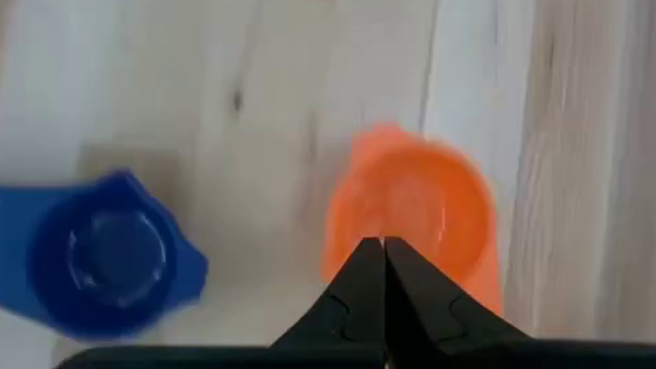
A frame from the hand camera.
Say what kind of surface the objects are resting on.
They are resting on a light, wood-look surface.

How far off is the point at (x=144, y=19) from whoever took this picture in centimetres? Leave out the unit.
17.3

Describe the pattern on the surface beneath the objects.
It has a wood-grain pattern with pale and brownish streaks and a small dark knot.

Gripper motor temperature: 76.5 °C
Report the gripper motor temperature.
76.5 °C

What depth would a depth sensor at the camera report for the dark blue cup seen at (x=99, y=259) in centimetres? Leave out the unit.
16.3

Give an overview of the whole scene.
A blue cup-like object sits at the left and an orange one sits right of centre, both on a pale wood-look surface. The dark, pointed fingers of a gripper reach in from the bottom edge. The picture is somewhat blurry.

